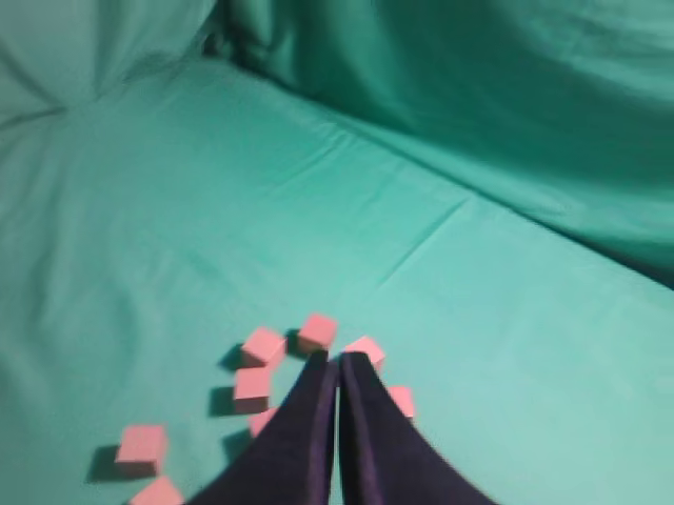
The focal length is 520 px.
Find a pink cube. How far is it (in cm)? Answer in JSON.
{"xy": [143, 446], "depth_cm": 42.2}
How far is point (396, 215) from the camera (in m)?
0.704
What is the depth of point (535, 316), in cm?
58.9
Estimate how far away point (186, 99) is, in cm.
89.3
